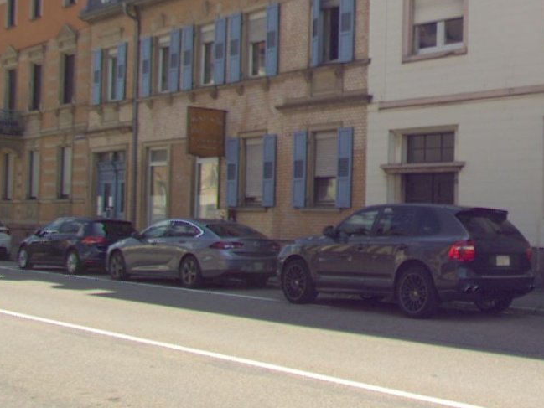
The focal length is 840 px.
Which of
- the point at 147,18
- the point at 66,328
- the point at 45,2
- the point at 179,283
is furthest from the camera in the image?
the point at 45,2

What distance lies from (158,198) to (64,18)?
8.66 meters

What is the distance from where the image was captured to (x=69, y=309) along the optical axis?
14.3 metres

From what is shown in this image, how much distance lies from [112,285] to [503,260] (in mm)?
10456

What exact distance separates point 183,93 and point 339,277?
43.4ft

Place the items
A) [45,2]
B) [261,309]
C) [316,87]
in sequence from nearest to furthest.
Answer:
1. [261,309]
2. [316,87]
3. [45,2]

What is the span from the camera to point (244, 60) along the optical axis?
23.3 meters

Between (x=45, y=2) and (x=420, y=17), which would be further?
(x=45, y=2)

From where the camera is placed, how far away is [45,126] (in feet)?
109

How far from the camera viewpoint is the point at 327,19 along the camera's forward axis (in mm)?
21069

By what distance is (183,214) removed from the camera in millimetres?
25586

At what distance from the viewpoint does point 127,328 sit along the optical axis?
11657mm

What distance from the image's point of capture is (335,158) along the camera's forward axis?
20.1 m

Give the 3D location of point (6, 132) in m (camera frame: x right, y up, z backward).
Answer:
(-9.72, 2.65, -34.74)

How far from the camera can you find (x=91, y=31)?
3058 cm

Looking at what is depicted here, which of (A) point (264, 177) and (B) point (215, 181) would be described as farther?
(B) point (215, 181)

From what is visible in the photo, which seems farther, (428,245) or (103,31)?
(103,31)

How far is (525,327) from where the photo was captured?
37.1ft

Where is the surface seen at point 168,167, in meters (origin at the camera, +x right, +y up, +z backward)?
(-2.94, 1.05, -26.29)

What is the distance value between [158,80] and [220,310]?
14560 millimetres

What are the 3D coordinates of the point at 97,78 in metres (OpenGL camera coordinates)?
(-5.60, 4.11, -29.86)

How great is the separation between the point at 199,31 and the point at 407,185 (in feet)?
32.0

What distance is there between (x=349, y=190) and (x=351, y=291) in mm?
6332
